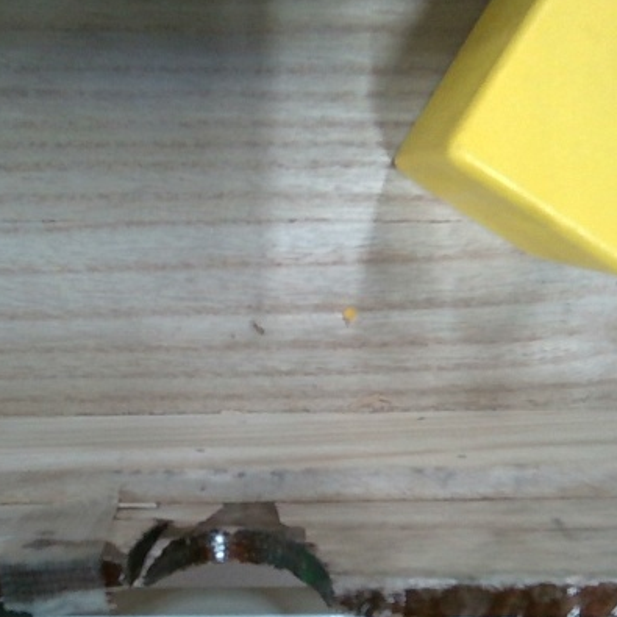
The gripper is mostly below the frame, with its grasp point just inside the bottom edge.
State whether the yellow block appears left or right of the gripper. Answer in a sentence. The lateral correction needed for the yellow block is to the right.
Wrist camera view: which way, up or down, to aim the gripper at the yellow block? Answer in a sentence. As shown by the wrist cam, the gripper reaches the yellow block in aim by moving up.
